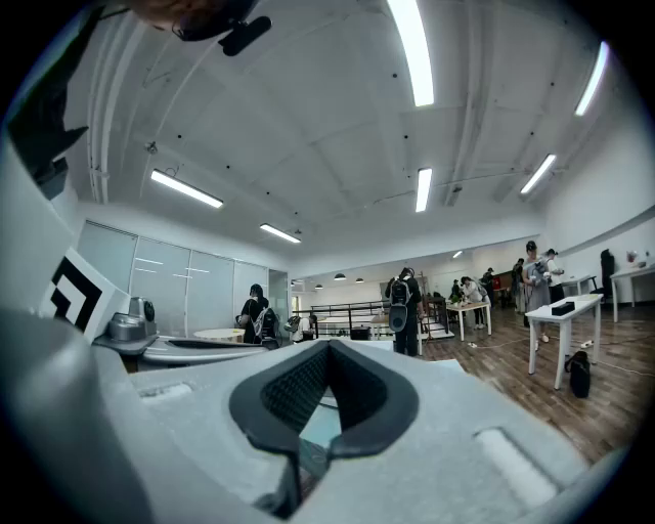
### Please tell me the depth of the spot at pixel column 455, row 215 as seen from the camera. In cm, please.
335.7

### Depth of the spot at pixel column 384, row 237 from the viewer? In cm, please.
410.1

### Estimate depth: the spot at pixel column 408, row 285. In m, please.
2.401

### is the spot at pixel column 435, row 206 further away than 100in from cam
yes

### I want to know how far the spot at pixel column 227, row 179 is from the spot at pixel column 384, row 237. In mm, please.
3994

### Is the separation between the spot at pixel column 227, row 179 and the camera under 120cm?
no

